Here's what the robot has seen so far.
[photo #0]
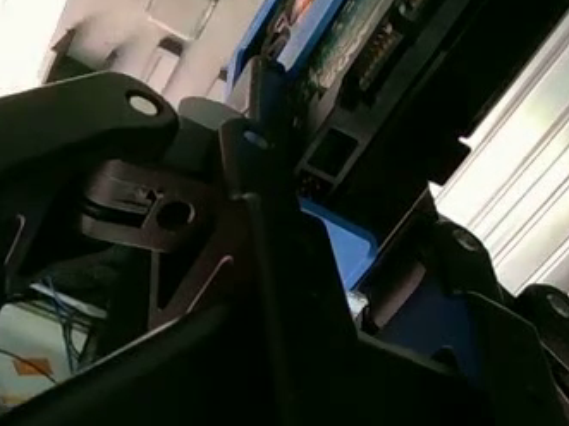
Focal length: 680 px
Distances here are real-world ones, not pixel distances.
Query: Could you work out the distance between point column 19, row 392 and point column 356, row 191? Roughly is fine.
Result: 69 in
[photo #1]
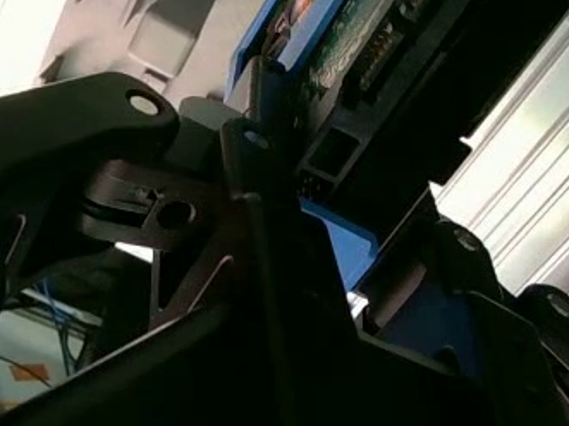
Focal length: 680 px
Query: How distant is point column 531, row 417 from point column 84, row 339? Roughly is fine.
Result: 60 in
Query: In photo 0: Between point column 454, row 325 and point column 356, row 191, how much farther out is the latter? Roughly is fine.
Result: 1 in
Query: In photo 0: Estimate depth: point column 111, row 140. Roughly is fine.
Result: 4 in
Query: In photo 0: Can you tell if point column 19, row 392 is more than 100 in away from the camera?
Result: nope
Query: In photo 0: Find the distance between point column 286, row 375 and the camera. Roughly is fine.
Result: 3 in
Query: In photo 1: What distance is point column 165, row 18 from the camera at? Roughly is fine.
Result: 13 in
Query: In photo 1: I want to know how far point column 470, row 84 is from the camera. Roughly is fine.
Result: 5 in
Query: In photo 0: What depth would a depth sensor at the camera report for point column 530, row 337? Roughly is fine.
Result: 4 in
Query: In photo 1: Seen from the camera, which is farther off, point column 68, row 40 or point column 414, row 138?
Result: point column 68, row 40
